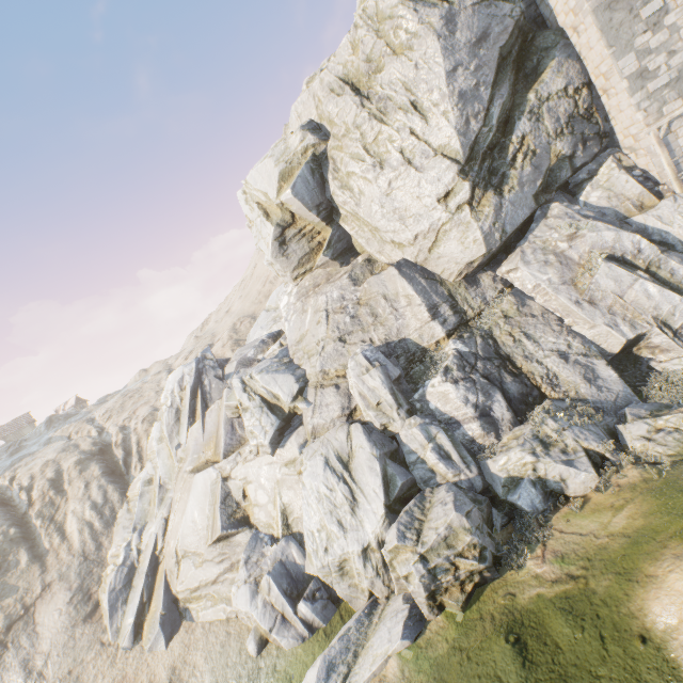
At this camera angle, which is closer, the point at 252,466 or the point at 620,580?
the point at 620,580

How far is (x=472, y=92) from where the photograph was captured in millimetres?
15406

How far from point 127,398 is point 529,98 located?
1959 inches

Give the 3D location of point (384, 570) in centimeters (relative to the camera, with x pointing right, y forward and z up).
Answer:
(159, 1259, -844)

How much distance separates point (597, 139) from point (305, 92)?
16.1 m

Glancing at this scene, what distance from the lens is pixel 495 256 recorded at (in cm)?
1762

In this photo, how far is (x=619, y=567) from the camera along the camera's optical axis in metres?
8.54

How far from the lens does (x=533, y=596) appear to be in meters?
9.41

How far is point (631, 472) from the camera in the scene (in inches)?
413

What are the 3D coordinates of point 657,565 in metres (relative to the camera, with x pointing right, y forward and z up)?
(7.30, 7.88, -5.16)

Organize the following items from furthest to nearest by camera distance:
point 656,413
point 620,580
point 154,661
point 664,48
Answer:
point 154,661 > point 664,48 > point 656,413 > point 620,580

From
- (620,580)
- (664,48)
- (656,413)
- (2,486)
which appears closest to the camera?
(620,580)

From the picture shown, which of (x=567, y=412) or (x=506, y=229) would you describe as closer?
(x=567, y=412)

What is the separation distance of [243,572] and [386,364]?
462 inches

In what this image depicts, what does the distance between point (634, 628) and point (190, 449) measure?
22.1 m

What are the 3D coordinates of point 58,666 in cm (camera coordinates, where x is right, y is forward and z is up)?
(-1433, 1727, -1643)

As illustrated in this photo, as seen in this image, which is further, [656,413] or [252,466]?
[252,466]

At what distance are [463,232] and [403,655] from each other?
16562 millimetres

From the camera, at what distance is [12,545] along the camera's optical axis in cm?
2489

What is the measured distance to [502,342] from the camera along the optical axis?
15953 mm

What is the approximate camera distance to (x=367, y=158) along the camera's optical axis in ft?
59.4

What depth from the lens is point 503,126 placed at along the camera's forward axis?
1611cm

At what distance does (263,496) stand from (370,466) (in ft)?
22.9
